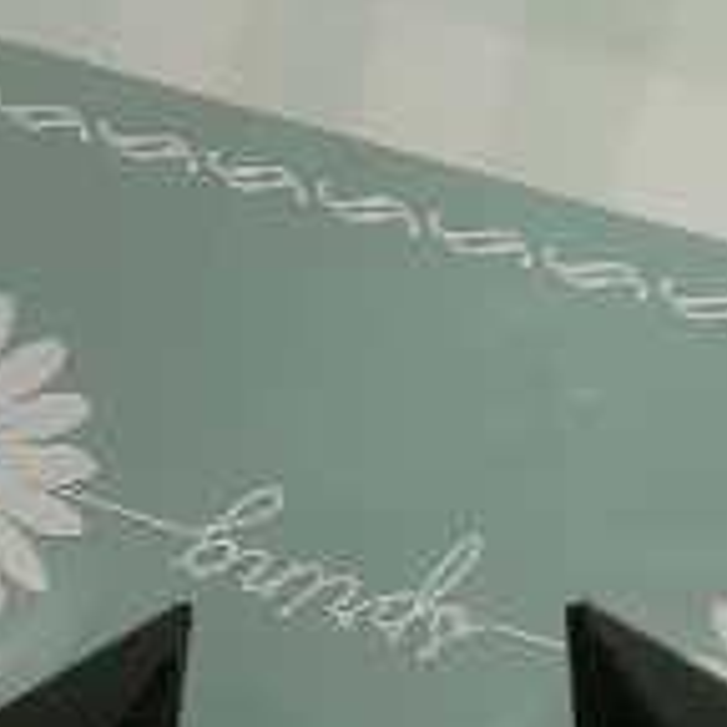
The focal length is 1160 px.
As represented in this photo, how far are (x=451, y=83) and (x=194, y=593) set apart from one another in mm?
182

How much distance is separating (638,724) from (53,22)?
27.9 cm

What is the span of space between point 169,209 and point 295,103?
51 millimetres

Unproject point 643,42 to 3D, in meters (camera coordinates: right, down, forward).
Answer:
(0.078, -0.090, 0.328)

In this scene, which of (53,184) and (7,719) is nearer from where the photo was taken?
(7,719)

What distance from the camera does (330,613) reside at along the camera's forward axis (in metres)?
0.373

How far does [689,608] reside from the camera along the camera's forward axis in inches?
13.94

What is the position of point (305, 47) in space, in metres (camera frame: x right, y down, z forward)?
(-0.017, -0.092, 0.342)

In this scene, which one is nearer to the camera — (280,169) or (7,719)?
(7,719)

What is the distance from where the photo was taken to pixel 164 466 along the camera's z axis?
1.228 ft

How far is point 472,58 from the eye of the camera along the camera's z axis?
1.102ft

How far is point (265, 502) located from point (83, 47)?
0.150 metres

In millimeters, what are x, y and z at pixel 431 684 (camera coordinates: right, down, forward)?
(22, 104, 372)

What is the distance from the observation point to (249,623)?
379 millimetres

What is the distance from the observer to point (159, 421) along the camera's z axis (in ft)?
1.220

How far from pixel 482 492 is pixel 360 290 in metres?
0.073

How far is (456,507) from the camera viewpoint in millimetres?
360

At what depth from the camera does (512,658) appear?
0.365 m

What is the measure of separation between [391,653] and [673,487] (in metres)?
0.105

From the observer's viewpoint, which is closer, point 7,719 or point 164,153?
point 7,719

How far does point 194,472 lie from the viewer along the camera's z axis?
37.3 centimetres
